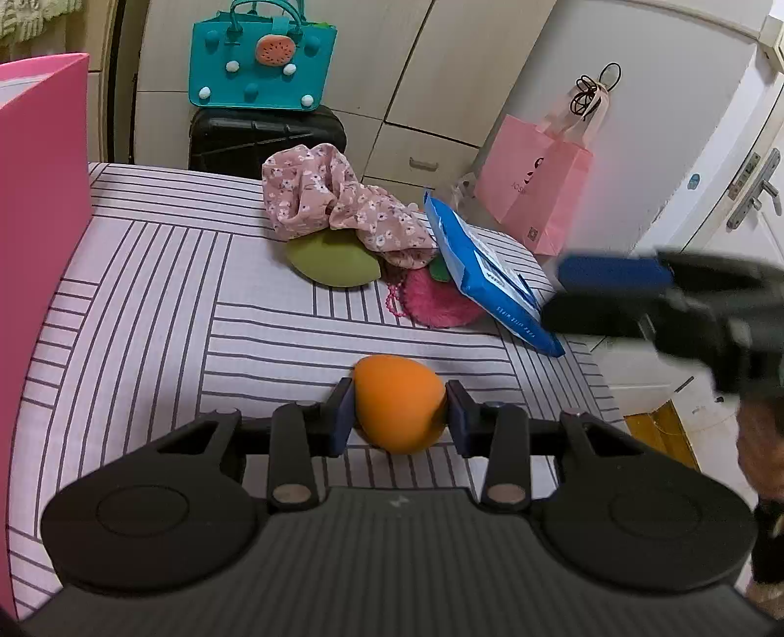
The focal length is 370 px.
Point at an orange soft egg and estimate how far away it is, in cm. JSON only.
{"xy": [400, 409], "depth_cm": 13.4}
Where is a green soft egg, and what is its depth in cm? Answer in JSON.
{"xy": [333, 262], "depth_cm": 20.0}
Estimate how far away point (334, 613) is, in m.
0.03
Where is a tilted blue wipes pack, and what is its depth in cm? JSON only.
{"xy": [485, 275], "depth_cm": 19.0}
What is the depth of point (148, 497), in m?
0.05
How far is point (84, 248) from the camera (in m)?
0.16
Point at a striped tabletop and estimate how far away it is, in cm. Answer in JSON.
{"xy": [147, 314], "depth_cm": 15.6}
